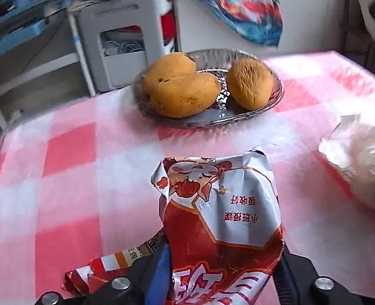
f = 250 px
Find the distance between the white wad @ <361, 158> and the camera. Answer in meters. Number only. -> 0.135
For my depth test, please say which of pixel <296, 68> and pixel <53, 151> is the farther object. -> pixel <296, 68>
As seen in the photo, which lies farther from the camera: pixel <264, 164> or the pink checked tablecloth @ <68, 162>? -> pink checked tablecloth @ <68, 162>
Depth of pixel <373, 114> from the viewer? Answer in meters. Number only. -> 0.214
